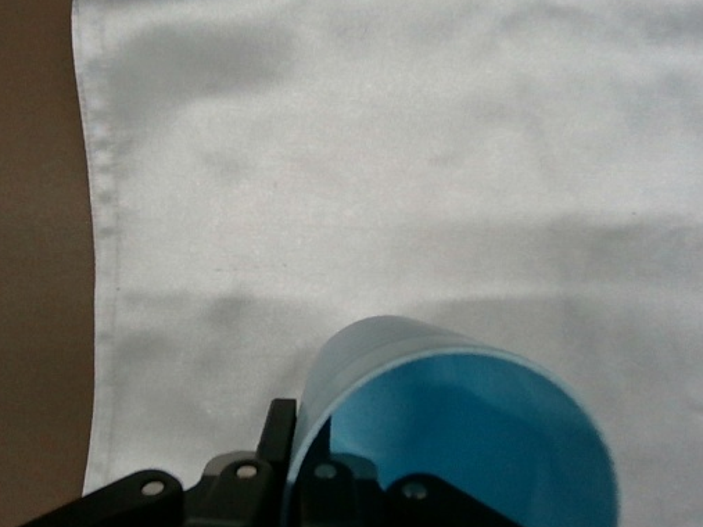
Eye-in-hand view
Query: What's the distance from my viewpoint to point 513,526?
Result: 0.103 m
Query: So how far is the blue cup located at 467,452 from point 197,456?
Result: 0.141 m
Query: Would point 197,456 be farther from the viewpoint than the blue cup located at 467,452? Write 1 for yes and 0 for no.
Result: 1
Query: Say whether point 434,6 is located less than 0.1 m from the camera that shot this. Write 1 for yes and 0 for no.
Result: 0
